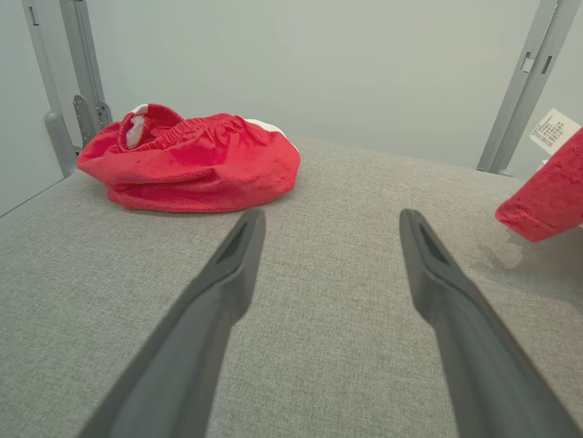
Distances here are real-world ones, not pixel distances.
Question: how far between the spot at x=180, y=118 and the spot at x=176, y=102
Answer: 547 millimeters

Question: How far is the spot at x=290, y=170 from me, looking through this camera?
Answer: 331 millimeters

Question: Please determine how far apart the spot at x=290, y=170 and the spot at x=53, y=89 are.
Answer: 751 millimeters

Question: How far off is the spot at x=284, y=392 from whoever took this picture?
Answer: 196 millimeters

